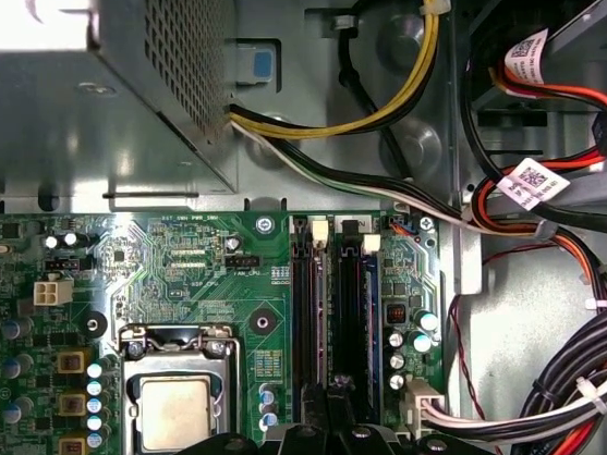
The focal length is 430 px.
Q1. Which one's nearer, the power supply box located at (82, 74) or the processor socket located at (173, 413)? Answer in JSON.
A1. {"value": "power supply box"}

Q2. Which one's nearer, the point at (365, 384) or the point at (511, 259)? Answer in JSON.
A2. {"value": "point at (365, 384)"}

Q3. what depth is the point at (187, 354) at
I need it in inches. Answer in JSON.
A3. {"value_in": 7.3}

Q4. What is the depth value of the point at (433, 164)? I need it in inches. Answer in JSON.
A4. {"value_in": 8.2}

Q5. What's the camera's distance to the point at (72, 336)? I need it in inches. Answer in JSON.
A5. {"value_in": 7.4}

